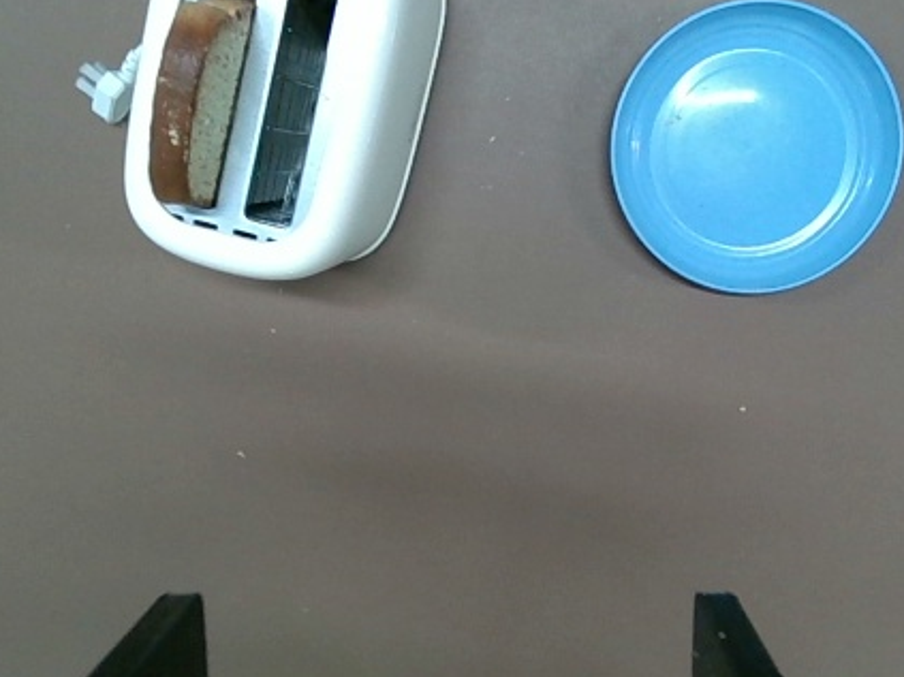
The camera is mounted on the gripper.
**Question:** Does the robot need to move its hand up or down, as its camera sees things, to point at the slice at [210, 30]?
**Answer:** up

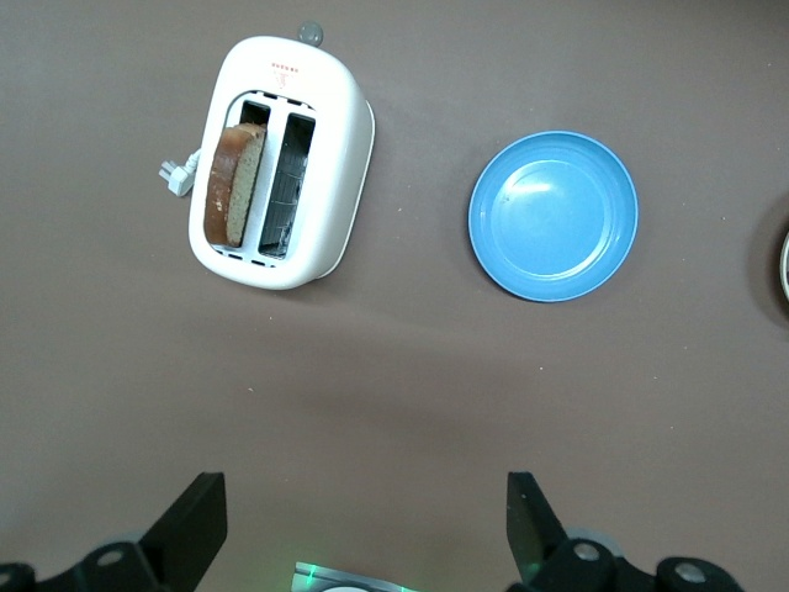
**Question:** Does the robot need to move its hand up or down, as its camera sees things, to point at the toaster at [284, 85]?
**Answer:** up

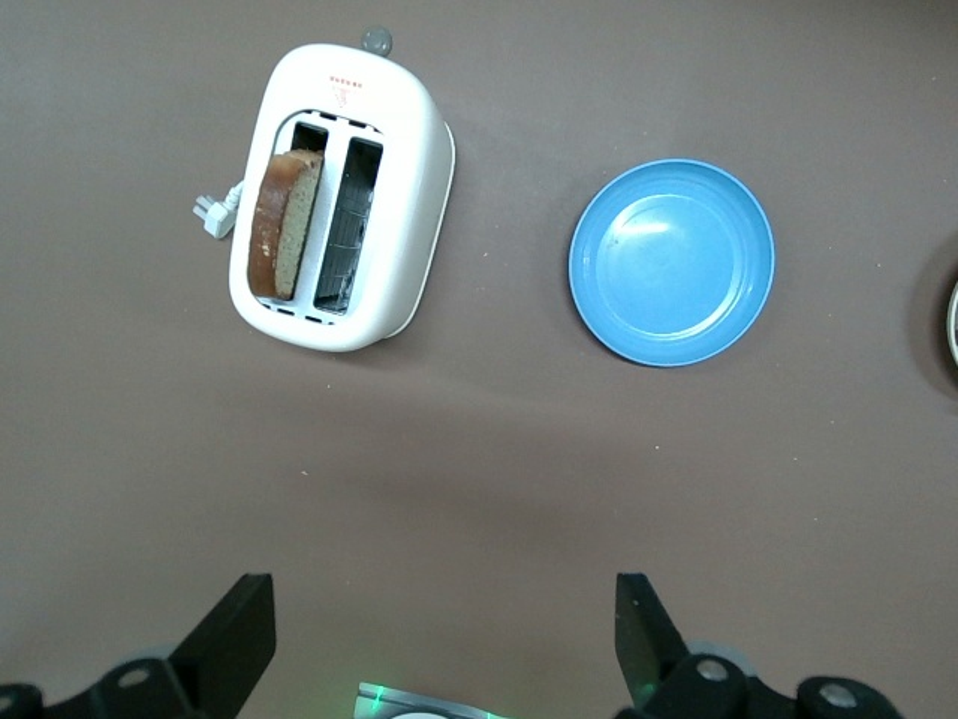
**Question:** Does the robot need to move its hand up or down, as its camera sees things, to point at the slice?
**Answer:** up

